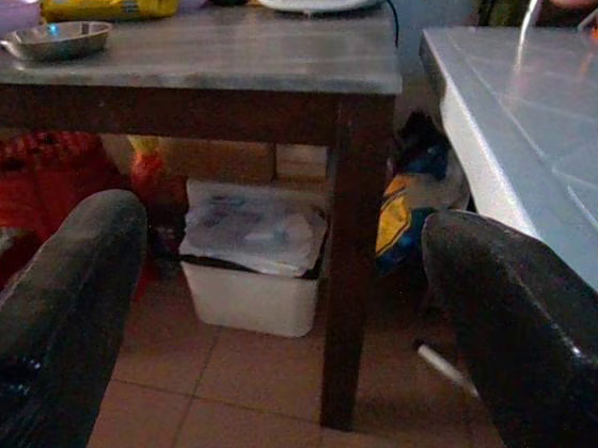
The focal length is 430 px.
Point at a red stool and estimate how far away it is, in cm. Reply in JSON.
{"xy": [25, 181], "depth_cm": 86.6}
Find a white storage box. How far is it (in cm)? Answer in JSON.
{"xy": [273, 304], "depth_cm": 97.8}
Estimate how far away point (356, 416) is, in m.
0.869
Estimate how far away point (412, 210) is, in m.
0.824
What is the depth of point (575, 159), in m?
0.276
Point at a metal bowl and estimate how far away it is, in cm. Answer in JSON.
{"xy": [75, 40], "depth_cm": 58.2}
